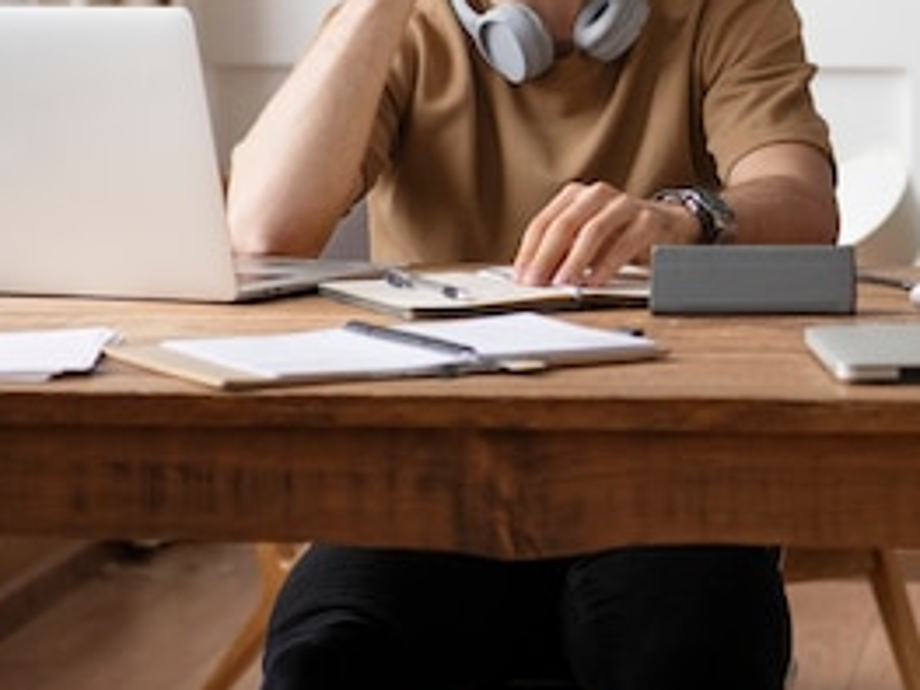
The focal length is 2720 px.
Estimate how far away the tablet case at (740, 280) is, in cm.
215.8
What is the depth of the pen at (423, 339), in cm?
197.9
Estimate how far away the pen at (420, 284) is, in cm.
227.4
